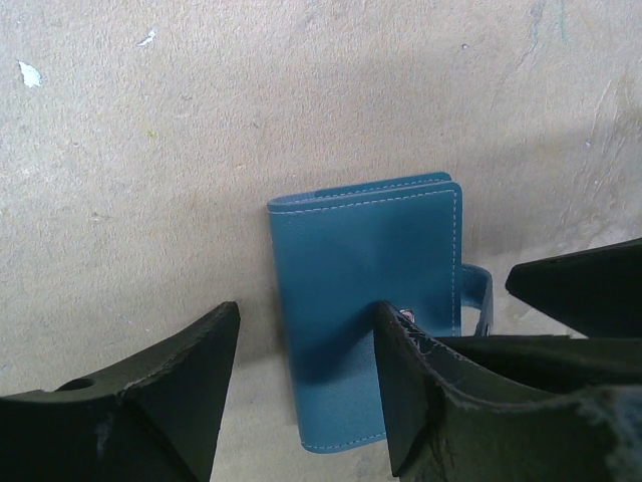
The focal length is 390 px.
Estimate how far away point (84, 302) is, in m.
0.137
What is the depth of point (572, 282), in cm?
14.1
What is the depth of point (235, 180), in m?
0.142
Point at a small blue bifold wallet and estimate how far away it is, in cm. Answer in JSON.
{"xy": [355, 246], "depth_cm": 14.0}
